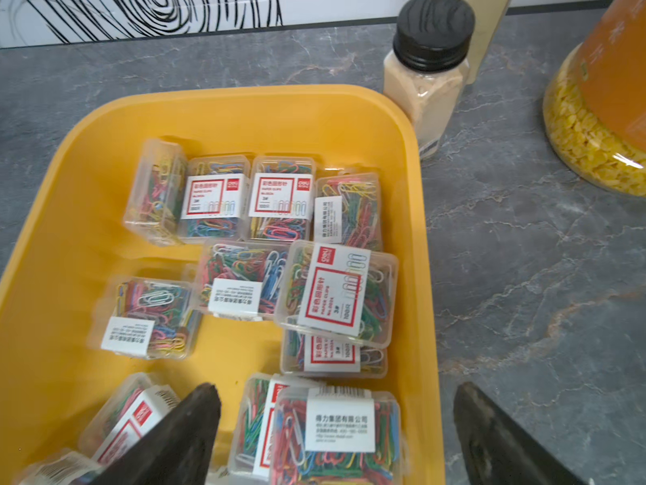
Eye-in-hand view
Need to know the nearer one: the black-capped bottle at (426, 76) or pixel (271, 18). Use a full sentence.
When the black-capped bottle at (426, 76) and pixel (271, 18) are compared by distance to the camera, the closer is the black-capped bottle at (426, 76).
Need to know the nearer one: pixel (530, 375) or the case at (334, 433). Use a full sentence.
When pixel (530, 375) and the case at (334, 433) are compared by distance to the camera, the closer is the case at (334, 433).
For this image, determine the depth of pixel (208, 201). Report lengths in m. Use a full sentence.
Relative to the camera, pixel (208, 201) sits at a depth of 0.219 m.
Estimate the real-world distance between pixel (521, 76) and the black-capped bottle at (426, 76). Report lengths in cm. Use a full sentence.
The actual distance between pixel (521, 76) and the black-capped bottle at (426, 76) is close to 17.3 cm.
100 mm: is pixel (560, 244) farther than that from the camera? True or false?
True.
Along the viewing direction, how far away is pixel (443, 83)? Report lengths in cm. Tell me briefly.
Pixel (443, 83) appears at a camera distance of 15.8 cm.
